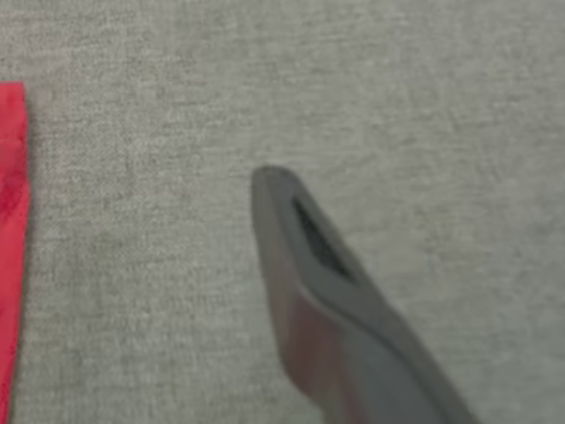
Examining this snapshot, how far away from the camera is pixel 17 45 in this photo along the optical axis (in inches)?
6.75

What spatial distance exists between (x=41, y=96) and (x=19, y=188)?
0.028 metres

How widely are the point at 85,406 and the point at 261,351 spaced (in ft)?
0.122

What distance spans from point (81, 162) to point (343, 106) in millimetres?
64

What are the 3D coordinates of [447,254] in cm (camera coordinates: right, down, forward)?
(3.3, 0.8, 16.0)

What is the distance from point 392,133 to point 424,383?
0.328ft

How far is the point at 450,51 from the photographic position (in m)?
0.183

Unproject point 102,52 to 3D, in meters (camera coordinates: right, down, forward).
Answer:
(-0.046, -0.041, 0.173)

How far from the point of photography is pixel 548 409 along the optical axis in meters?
0.150

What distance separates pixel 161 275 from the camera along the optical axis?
149mm

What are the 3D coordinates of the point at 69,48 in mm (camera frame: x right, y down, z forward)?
(-55, -43, 172)

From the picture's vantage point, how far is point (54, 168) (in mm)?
157

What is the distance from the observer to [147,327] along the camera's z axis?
5.70 inches

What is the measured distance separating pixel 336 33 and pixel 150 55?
48 mm

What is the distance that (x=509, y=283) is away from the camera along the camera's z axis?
0.522 feet

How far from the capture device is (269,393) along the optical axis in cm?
14.3

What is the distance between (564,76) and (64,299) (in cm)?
12.9

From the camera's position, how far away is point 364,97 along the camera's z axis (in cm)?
17.4
